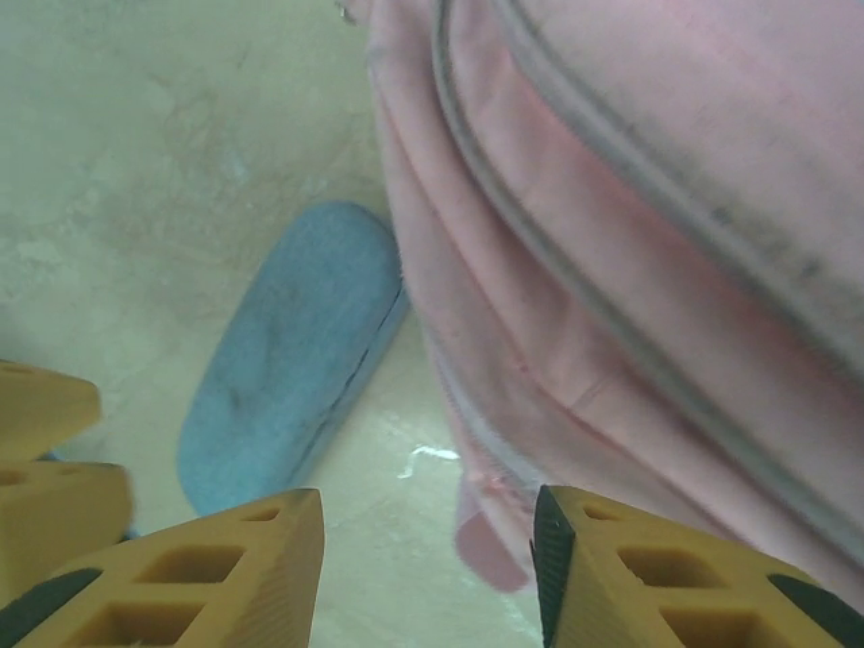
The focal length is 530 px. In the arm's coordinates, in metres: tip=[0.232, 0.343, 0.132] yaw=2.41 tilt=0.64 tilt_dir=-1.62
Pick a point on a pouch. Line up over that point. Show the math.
Pouch: at (289, 365)
Where the gripper would land: (569, 423)
Offset right in the image ≈ -0.114 m
Offset up in the image ≈ 0.021 m
Image right, in the arm's axes = (cos(yaw), sin(yaw)) = (cos(2.41), sin(2.41)) = (-0.744, 0.668)
Image up, in the arm's axes = (-sin(yaw), cos(yaw)) = (-0.668, -0.744)
Move = offset right × image right + offset up × image up = -0.114 × (-0.744, 0.668) + 0.021 × (-0.668, -0.744) = (0.071, -0.092) m
Target = tip + move = (0.232, 0.343) + (0.071, -0.092) = (0.303, 0.251) m
Distance to move = √(0.071² + (-0.092)²) = 0.116 m
Lined up before the move (within 0.02 m)? 0.116 ≥ 0.02, so no
